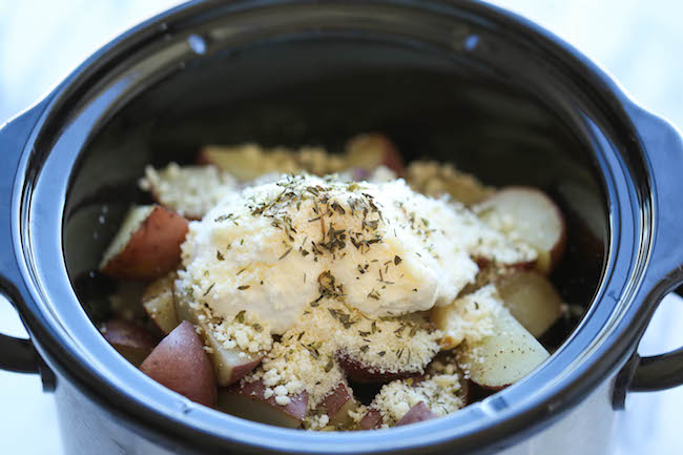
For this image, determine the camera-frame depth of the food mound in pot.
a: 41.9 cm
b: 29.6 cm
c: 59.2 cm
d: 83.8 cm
c
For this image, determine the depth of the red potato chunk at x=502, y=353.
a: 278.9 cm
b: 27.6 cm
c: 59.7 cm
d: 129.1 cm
c
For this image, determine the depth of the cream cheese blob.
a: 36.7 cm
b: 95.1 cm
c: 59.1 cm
c
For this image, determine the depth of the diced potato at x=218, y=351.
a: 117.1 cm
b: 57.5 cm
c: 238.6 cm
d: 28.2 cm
b
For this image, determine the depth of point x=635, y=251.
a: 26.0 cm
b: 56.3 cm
b
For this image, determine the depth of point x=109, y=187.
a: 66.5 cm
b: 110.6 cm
a
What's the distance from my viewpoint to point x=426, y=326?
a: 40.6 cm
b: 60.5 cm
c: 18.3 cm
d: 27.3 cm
b
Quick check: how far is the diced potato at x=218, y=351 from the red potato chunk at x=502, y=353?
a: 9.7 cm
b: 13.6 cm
b
